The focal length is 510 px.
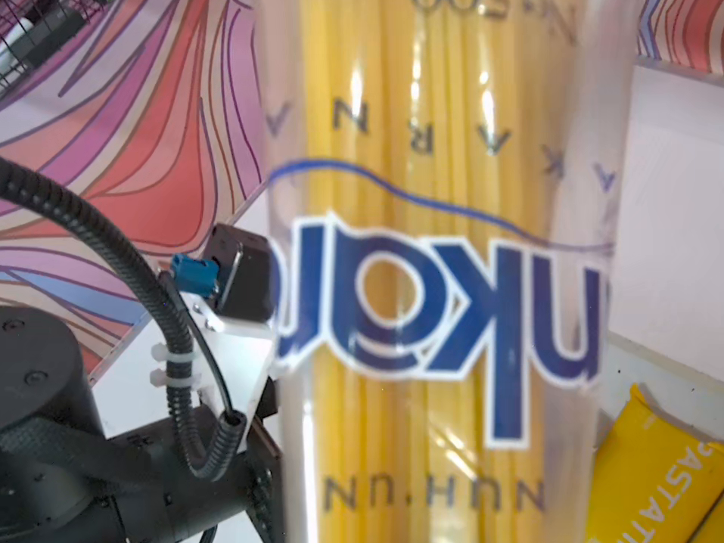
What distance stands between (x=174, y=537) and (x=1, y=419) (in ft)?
0.35

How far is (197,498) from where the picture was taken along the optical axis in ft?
0.80

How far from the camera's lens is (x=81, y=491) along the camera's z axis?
0.676ft

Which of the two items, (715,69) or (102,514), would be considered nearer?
(102,514)

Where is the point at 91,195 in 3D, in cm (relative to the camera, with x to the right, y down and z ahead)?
(-27.1, -6.7, 57.5)

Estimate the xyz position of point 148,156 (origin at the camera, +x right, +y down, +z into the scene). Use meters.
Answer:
(-0.224, -0.110, 0.606)

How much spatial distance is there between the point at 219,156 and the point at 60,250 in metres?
0.20

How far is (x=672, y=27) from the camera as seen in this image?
57.1cm

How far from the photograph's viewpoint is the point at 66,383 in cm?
18.5

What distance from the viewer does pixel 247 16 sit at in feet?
2.08

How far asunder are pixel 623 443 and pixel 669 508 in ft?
0.17

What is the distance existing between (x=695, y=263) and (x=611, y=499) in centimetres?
18.0

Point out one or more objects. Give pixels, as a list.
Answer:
- gold-and-navy ankara bag [433,245]

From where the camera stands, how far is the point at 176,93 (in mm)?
607

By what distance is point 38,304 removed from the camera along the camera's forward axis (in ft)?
1.88

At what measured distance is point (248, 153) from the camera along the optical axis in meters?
0.70

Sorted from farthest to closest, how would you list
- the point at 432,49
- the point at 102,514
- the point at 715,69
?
the point at 715,69 → the point at 102,514 → the point at 432,49

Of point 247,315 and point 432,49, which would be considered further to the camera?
point 247,315
